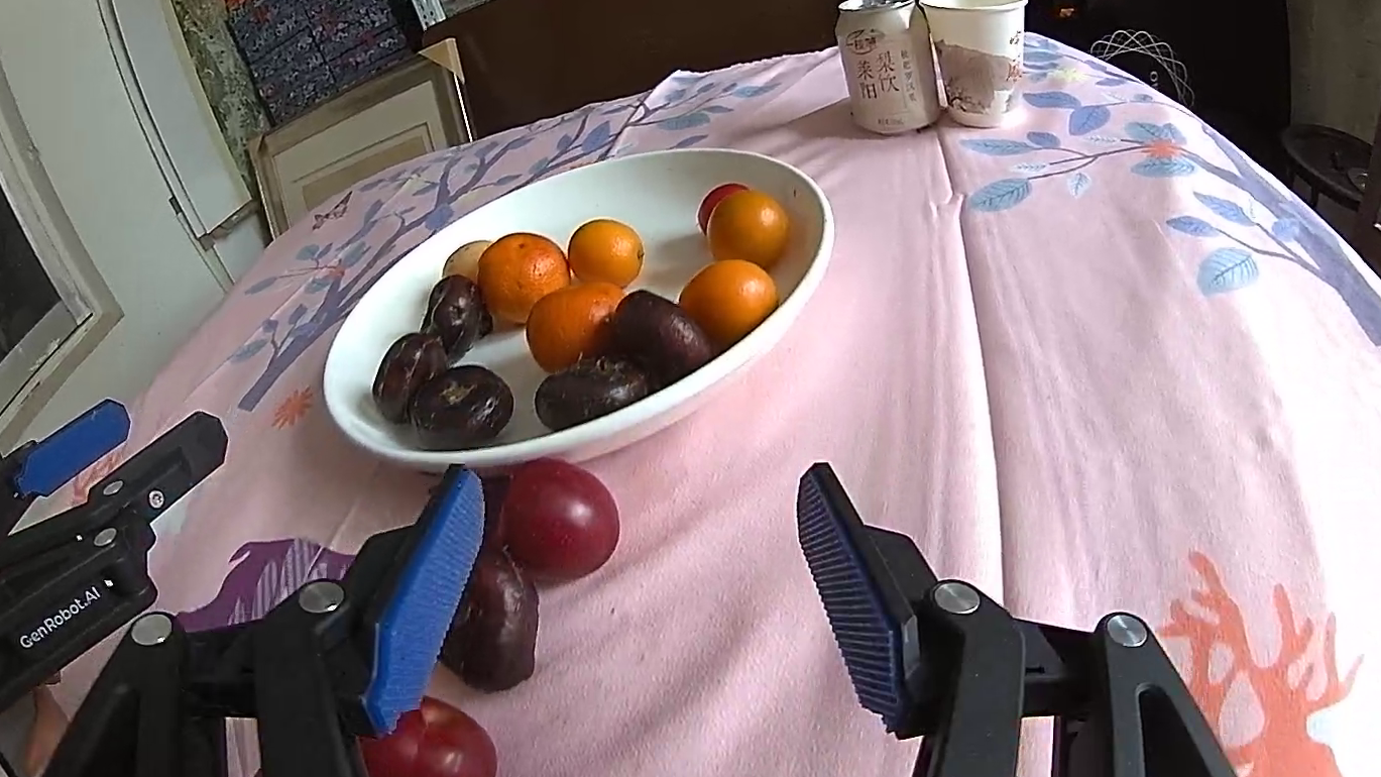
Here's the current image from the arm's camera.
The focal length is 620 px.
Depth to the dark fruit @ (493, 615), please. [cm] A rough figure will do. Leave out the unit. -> 16
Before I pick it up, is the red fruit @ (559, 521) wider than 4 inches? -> Nope
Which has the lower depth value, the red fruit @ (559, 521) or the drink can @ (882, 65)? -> red fruit
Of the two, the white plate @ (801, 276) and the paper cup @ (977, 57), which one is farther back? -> paper cup
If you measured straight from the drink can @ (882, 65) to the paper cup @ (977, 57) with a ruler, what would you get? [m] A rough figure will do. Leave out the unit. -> 0.06
